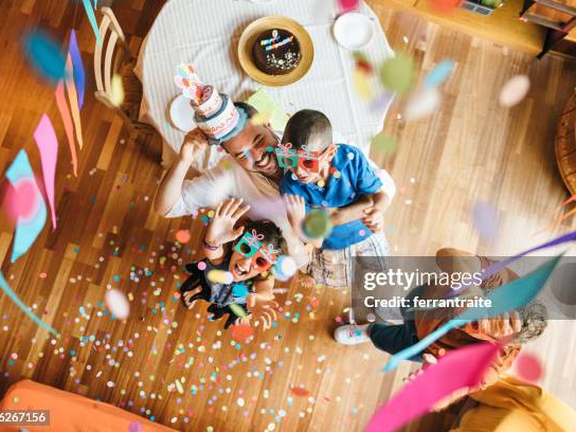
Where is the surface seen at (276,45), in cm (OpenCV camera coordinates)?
(-5, -72, 198)

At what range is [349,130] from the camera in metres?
2.00

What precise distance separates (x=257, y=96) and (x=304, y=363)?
4.51 ft

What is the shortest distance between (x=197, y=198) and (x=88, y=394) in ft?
4.15

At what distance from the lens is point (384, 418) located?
97.6 inches

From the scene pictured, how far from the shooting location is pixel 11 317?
244 cm

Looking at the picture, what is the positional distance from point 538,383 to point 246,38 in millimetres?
2268

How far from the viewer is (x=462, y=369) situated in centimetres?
183

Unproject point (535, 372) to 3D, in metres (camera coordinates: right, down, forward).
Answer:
(1.31, 0.83, 2.47)

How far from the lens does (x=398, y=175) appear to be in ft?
8.72

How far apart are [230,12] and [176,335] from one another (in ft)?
5.23

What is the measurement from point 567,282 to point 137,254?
2.33 metres

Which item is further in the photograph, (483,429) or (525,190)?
(525,190)

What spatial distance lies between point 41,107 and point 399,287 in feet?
7.15

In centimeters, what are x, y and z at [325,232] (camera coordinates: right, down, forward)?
(15, 7, 187)

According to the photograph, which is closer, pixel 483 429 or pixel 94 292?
pixel 483 429

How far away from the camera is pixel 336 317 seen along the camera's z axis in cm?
249

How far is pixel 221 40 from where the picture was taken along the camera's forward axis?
2040 mm

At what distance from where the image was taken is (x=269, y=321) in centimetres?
231

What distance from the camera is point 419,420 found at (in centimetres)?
239
